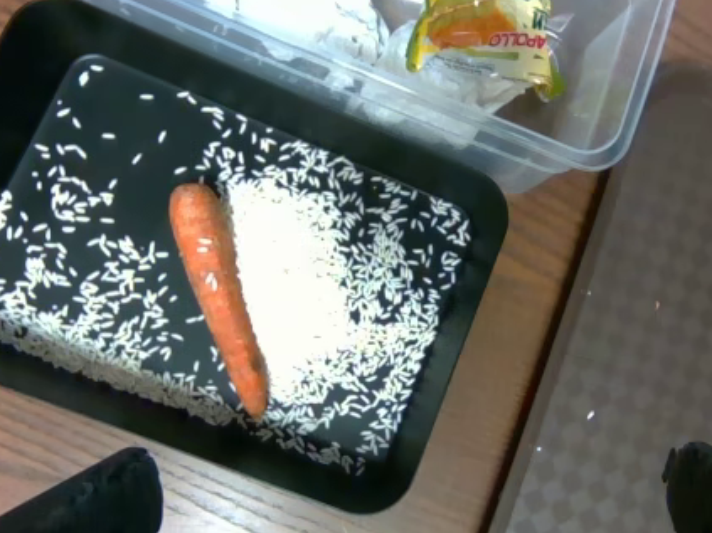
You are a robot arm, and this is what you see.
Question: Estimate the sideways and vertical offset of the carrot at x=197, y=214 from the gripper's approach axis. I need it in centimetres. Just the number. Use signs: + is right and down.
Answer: -10.9, 2.1

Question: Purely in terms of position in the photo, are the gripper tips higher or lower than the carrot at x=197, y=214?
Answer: lower

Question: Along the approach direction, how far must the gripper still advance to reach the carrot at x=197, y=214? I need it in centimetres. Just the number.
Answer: 19.8

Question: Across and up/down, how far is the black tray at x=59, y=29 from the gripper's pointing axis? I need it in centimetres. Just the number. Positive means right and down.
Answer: -18.5, -6.6

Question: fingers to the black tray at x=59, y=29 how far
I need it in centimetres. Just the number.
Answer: 31.5

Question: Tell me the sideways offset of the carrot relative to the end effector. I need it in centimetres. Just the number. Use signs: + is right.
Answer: -10.9

